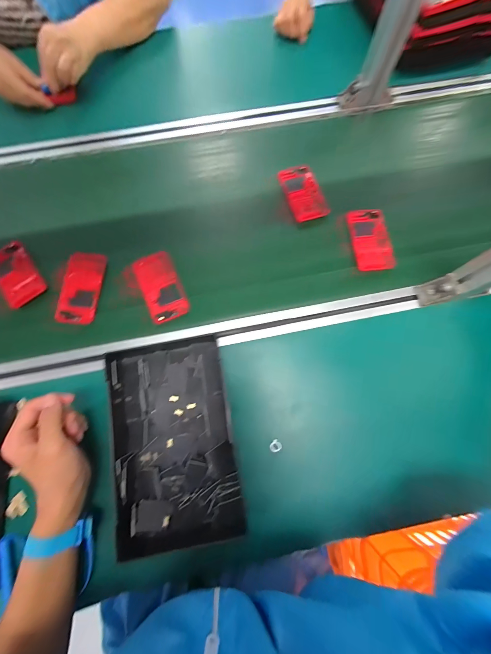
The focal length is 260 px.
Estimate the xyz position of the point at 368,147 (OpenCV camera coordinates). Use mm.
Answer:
(298, -436, 626)

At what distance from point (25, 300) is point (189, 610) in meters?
0.485

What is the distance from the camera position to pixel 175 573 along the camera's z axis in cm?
37.4

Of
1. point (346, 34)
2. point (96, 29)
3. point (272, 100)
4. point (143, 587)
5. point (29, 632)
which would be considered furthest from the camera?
point (272, 100)

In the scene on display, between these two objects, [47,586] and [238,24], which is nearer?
[47,586]

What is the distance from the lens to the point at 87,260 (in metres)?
0.432

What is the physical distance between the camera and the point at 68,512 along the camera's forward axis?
0.308 meters

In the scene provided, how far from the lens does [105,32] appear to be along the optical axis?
0.542 meters

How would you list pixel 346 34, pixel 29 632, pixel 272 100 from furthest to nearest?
1. pixel 272 100
2. pixel 346 34
3. pixel 29 632

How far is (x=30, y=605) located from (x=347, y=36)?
3.852ft

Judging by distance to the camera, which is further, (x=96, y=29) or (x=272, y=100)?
(x=272, y=100)

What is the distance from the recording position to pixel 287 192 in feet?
1.623

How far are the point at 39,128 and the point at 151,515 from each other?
0.824 metres

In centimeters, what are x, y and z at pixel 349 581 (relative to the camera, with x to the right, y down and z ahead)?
(11.5, 28.3, 28.7)

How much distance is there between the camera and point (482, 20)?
49.8 centimetres

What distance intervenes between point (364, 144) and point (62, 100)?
693 mm

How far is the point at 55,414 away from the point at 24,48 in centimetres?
90.0

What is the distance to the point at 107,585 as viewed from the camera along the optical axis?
1.166 ft

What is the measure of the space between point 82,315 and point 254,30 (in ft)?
2.653

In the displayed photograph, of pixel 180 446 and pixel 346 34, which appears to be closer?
pixel 180 446

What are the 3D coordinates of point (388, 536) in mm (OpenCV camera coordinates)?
(235, 345, 424)

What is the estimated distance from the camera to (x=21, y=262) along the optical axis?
46.5 centimetres

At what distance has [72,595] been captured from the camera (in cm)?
31.9
